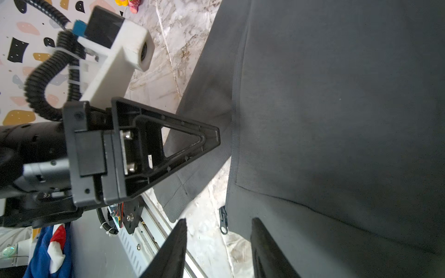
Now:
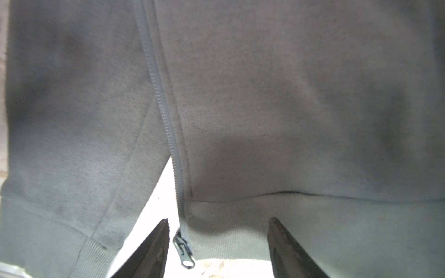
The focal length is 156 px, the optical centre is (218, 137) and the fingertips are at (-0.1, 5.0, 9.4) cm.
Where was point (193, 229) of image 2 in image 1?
[232, 204]
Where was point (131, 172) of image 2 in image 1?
[210, 157]
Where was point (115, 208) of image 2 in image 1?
[197, 174]
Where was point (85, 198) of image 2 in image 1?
[187, 165]
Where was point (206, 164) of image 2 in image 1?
[247, 163]
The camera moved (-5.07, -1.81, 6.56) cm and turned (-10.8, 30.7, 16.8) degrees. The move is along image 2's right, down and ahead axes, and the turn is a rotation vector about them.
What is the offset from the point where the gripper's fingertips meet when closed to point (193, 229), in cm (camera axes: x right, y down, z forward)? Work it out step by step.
Same point in image 1: (232, 204)
Lens distortion: small
Without the rotation = (232, 204) rotated by (10.8, -30.7, -16.8) degrees = (162, 180)
Parallax in y = 180 − 229 = -49 px
Pixels from centre = 180 − 137 = 43 px
Depth = (focal length × move down − pixels from centre × move ahead) / parallax = (156 × (-1.81) − 43 × 6.56) / (-49) = (-282.36 − 282.08) / (-49) = -564.44 / (-49) = 11.5 cm
Right of the camera ≈ -1.9 cm
Down from the camera ≈ 6.4 cm
From the fingertips = (right, down, depth) − fingertips = (-1.9, 6.4, 11.5) − (-0.1, 5.0, 9.4) = (-1.8, 1.4, 2.1) cm
Is that point where the fingertips would close? no
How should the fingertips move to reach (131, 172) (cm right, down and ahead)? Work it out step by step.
Same point in image 1: (210, 157)
Lens distortion: small
Without the rotation = (210, 157) rotated by (10.8, -30.7, -16.8) degrees = (119, 144)
Parallax in y = 144 − 172 = -28 px
Pixels from centre = 144 − 137 = 7 px
Depth = (focal length × move down − pixels from centre × move ahead) / parallax = (156 × (-1.81) − 7 × 6.56) / (-28) = (-282.36 − 45.92) / (-28) = -328.28 / (-28) = 11.7 cm
Right of the camera = (x − centre x) × depth / focal length = (131 − 218) × 11.7 / 156 = -6.5 cm
Down from the camera = (y − centre y) × depth / focal length = (172 − 137) × 11.7 / 156 = 2.6 cm
From the fingertips = (right, down, depth) − fingertips = (-6.5, 2.6, 11.7) − (-0.1, 5.0, 9.4) = (-6.4, -2.4, 2.3) cm
Is that point where the fingertips would close? no
